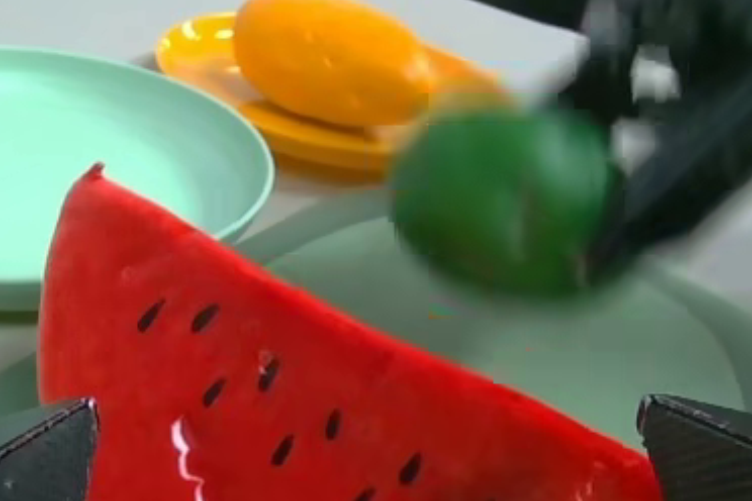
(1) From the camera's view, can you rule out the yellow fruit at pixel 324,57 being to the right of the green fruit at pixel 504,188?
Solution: yes
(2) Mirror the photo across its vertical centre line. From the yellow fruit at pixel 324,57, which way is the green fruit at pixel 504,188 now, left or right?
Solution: left
